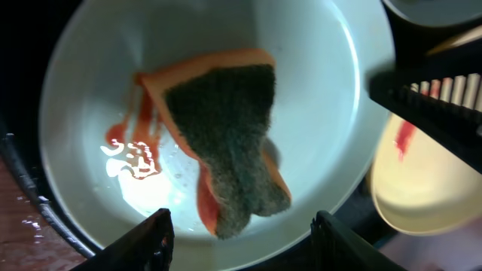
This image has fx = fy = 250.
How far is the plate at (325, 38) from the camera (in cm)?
13.4
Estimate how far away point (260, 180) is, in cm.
11.9
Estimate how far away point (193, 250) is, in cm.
15.8
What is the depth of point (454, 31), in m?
0.17
